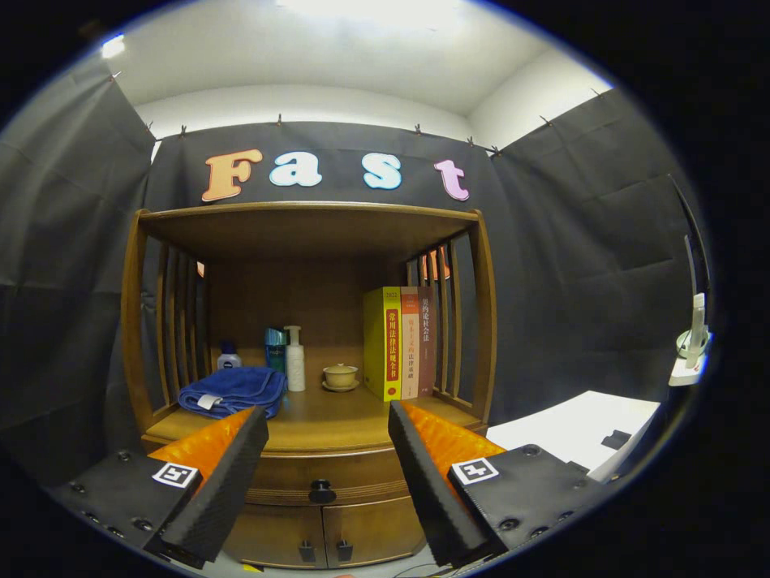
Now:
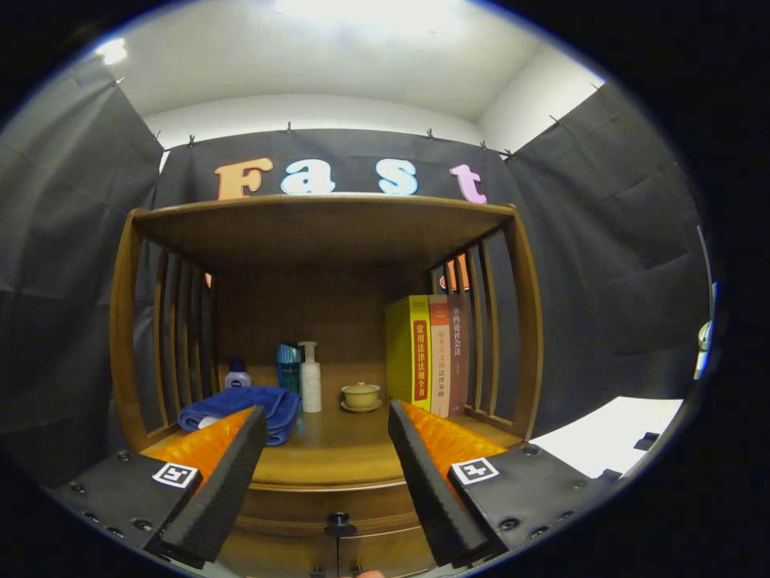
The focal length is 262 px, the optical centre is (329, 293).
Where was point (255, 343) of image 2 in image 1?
[244, 327]
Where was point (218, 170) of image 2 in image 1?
[209, 161]
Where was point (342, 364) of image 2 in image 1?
[323, 346]
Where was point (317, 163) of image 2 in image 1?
[305, 156]
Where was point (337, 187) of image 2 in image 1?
[323, 179]
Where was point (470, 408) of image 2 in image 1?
[437, 390]
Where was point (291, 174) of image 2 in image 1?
[280, 166]
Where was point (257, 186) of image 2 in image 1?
[247, 177]
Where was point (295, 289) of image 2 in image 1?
[282, 278]
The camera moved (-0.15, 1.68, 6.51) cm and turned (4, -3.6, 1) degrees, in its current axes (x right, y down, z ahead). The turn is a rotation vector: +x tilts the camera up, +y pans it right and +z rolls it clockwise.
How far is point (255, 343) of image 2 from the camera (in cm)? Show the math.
In image 1: (244, 327)
Lens distortion: too large to triangulate
Depth by eye ≈ 61.8 cm
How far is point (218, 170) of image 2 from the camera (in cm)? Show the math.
In image 1: (209, 161)
Lens distortion: too large to triangulate
Depth by eye ≈ 103.6 cm
